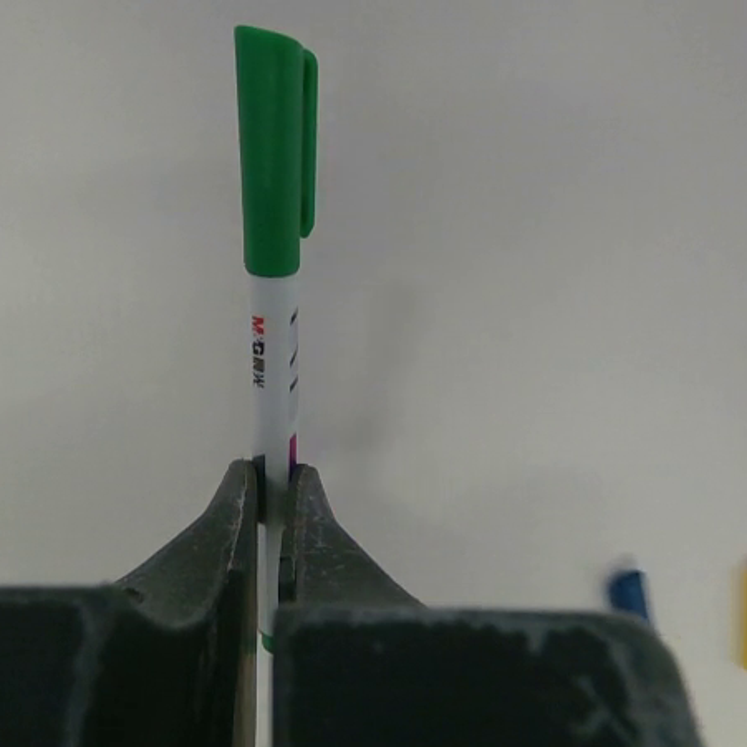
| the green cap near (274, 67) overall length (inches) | 1.6 |
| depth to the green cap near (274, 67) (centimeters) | 10.5 |
